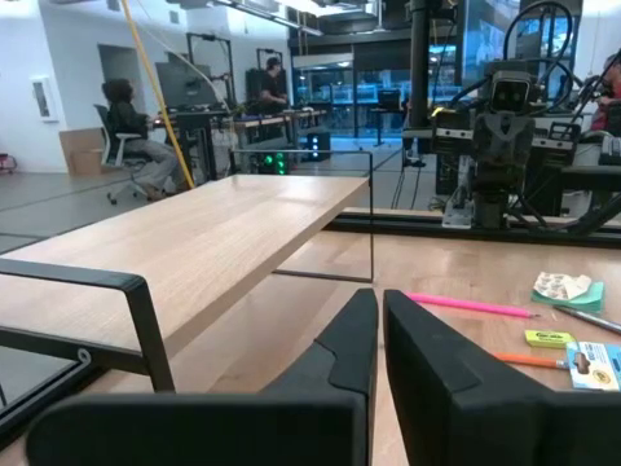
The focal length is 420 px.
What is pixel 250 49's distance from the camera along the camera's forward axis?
4.709 meters

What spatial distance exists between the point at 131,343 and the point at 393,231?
2.062ft

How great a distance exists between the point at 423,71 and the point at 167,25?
13.777 feet

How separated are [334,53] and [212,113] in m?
1.393

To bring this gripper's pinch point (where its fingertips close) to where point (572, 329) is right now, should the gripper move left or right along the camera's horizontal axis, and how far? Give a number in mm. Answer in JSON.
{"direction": "right", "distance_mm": 264}

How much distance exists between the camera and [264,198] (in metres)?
0.450

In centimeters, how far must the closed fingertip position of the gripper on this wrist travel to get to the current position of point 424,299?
43.0

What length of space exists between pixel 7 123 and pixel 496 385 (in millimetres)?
6547

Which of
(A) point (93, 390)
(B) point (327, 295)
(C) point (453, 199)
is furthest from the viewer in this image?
(C) point (453, 199)

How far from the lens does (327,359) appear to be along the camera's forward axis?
6.8 centimetres

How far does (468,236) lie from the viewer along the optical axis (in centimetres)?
71.7

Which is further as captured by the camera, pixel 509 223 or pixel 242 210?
pixel 509 223

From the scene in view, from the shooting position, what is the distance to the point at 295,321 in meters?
0.486

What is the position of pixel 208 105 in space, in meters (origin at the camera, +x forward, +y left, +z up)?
(4.516, 1.062, 1.343)

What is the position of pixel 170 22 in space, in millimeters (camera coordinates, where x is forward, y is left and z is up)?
(4542, 1475, 2221)

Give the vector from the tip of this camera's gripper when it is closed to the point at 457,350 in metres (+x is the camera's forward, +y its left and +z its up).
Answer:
(-0.039, -0.007, 0.000)

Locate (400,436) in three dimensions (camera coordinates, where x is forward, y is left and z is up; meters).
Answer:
(0.309, -0.068, -0.154)

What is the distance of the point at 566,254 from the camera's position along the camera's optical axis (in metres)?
0.627

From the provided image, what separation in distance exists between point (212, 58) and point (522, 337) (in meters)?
4.839

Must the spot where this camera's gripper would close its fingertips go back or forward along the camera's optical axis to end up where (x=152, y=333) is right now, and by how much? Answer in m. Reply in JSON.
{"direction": "forward", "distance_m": 0.069}

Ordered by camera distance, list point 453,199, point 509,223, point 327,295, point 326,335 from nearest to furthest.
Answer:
point 326,335 → point 327,295 → point 509,223 → point 453,199

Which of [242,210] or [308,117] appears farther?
[308,117]

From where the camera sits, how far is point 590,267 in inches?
22.56

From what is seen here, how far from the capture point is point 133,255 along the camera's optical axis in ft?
0.982

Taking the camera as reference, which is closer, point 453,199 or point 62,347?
point 62,347

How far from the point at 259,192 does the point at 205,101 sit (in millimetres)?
4395

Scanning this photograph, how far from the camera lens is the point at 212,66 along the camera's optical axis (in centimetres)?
466.1
